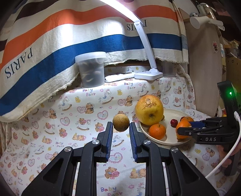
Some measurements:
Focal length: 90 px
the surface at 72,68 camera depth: 24.9 cm
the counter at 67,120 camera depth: 26.6 cm
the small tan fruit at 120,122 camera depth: 11.6 cm
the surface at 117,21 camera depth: 24.3 cm
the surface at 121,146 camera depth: 22.8 cm
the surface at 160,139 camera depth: 22.6 cm
